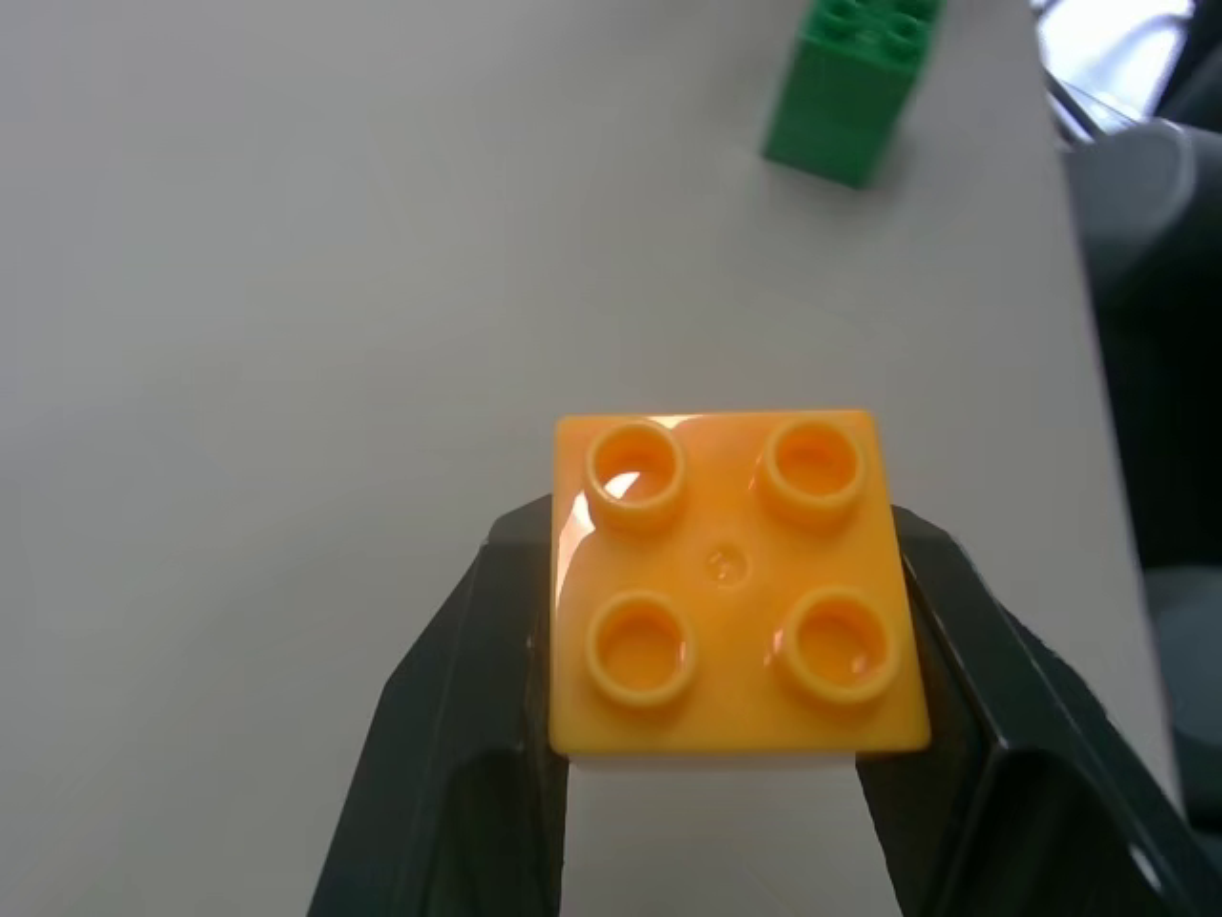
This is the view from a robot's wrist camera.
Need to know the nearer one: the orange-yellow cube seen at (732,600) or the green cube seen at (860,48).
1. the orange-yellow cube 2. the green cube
1
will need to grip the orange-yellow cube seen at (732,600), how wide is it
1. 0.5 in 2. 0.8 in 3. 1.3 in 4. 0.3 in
3
